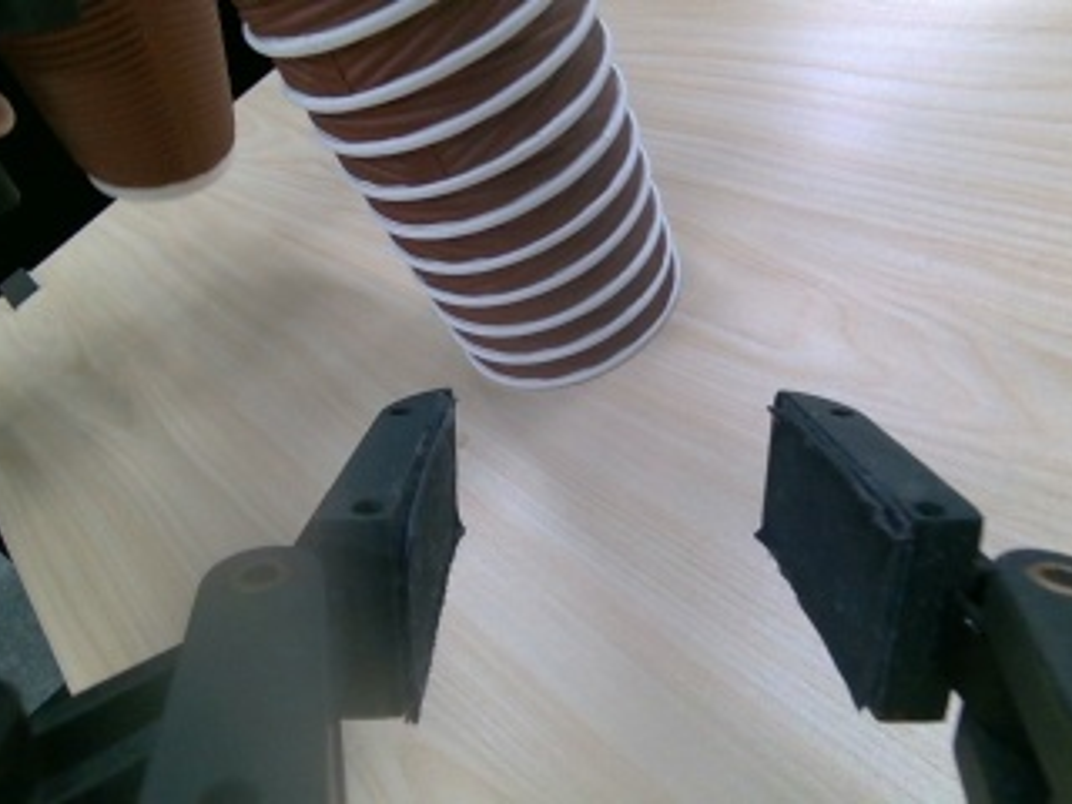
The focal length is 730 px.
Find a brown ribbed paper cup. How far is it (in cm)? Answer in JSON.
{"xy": [463, 95], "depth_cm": 17.1}
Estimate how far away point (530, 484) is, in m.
0.233
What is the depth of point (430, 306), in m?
0.306
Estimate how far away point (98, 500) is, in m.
0.310
